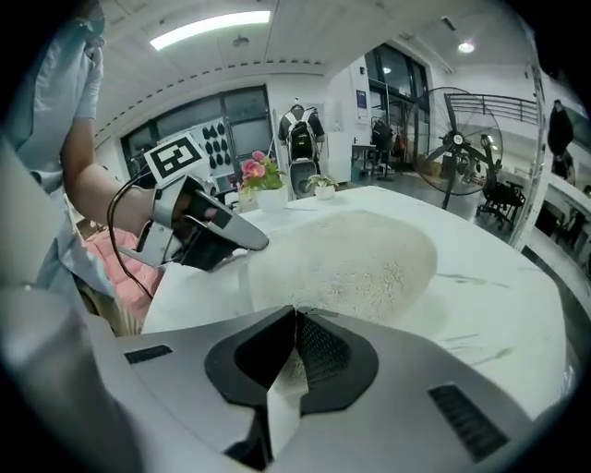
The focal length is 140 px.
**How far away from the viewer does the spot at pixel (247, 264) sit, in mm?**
201

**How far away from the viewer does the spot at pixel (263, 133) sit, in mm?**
2519

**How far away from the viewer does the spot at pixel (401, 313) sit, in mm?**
111

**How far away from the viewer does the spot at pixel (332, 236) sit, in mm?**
232

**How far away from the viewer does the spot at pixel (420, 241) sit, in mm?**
199

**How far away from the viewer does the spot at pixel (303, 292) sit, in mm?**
145

